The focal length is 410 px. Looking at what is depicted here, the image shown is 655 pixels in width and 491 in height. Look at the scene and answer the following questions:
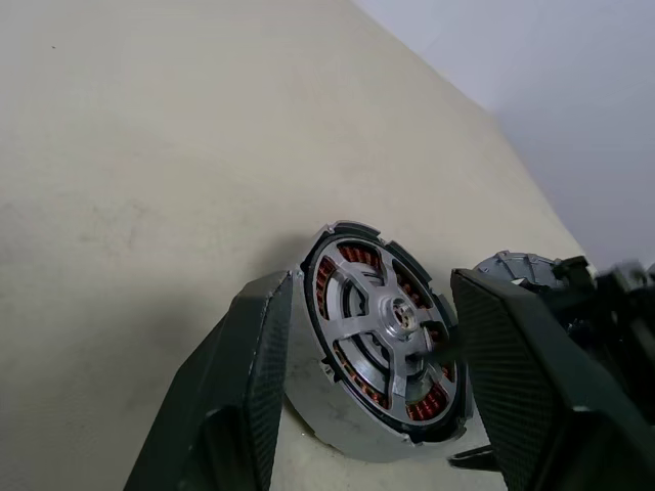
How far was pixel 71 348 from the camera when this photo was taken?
0.099m

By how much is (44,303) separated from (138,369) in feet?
0.095

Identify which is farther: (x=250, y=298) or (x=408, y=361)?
(x=408, y=361)

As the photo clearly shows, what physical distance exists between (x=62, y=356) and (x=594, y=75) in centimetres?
94.6

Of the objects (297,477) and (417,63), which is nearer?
(297,477)

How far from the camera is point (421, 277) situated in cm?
17.9

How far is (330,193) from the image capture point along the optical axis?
0.221m

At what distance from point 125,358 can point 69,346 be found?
0.014m

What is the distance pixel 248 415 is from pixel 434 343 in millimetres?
111

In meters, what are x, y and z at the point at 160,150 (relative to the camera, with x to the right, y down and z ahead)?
(-0.065, -0.038, 0.157)

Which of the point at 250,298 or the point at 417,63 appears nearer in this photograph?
the point at 250,298

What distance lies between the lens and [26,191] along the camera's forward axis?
0.375ft

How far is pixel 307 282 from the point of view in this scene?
12.9 cm

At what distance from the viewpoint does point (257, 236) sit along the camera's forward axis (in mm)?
166

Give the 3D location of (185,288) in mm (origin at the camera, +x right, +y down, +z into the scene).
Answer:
(-46, 14, 131)

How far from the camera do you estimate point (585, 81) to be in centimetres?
76.4

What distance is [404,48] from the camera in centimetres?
61.4

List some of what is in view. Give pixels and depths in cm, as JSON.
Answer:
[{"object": "motor housing", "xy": [348, 439], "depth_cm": 12.3}]
